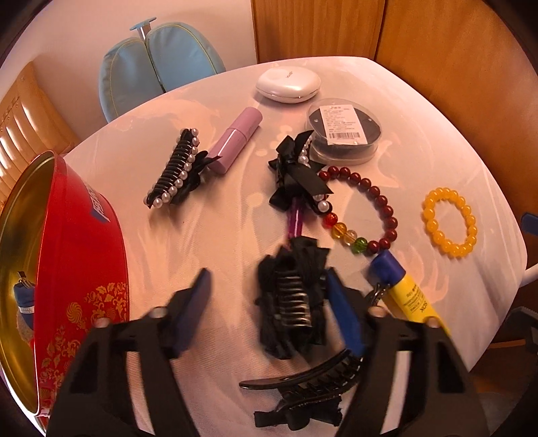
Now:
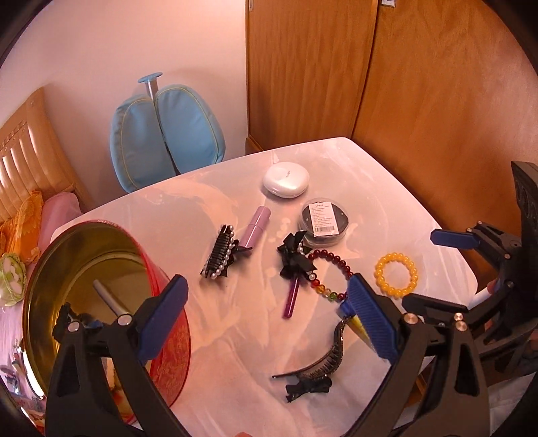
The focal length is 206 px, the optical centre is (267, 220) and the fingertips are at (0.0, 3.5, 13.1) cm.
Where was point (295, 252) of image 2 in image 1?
[294, 163]
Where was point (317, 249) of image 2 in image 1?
[334, 166]
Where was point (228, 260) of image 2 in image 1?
[185, 179]
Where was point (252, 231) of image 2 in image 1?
[228, 136]
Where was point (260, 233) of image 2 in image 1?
[244, 142]
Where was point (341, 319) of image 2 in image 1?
[371, 287]
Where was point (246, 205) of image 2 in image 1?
[230, 114]
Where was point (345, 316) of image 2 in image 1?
[380, 284]
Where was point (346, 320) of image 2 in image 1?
[381, 291]
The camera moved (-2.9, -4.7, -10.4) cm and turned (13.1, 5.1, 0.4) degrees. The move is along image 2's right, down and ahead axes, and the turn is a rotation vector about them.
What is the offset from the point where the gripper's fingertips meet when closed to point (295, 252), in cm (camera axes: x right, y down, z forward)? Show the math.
In image 1: (294, 163)
Lens distortion: small
Corrected for the turn = (294, 163) rotated by (-13.1, -5.1, -0.4) degrees = (275, 212)
Disparity in y = 212 - 252 = -40 px
Pixels from centre = 212 - 220 = -8 px
Depth = (focal length × move down - pixels from centre × move ahead) / disparity = (206 × (-4.7) - (-8) × (-10.4)) / (-40) = (-968.2 - 83.2) / (-40) = -1051.4 / (-40) = 26.3 cm
Right of the camera ≈ 3.7 cm
Down from the camera ≈ 4.2 cm
Offset = (right, down, depth) - fingertips = (3.7, 4.2, 26.3) - (0.0, 3.5, 13.1) = (3.7, 0.7, 13.2) cm
Between the fingers? no
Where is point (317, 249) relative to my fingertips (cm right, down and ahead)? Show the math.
In image 1: (334, 166)
Lens distortion: too large to triangulate
Depth ≈ 27.6 cm
Right of the camera ≈ 7.0 cm
Down from the camera ≈ 4.0 cm
Offset = (right, down, depth) - fingertips = (7.0, 4.0, 27.6) - (0.0, 3.5, 13.1) = (7.0, 0.5, 14.5) cm
Between the fingers? no
